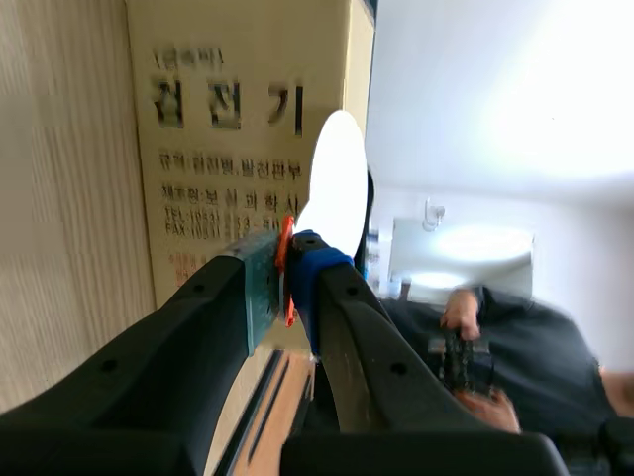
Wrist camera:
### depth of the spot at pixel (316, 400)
Around 0.827 m.

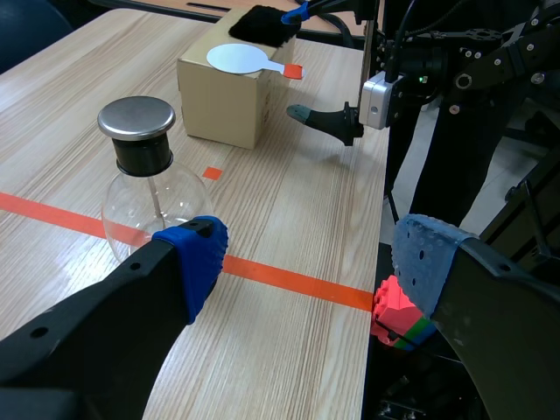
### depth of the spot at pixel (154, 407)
Around 0.252 m.

